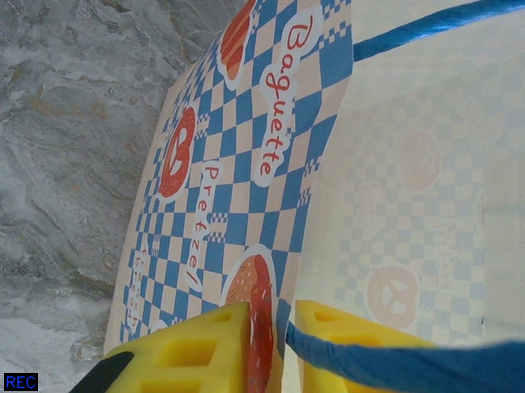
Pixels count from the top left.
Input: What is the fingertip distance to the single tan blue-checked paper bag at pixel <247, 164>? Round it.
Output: About 5 cm.
